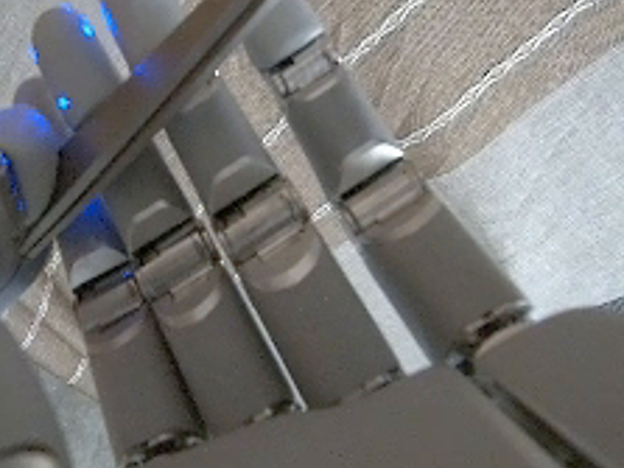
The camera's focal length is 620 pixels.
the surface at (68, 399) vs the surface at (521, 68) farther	The surface at (68, 399).
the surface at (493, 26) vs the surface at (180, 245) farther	The surface at (493, 26).
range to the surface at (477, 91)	67 cm.
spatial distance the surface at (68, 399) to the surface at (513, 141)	80 cm.
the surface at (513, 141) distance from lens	70 cm.
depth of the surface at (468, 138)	70 cm.
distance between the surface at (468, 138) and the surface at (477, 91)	5 cm.
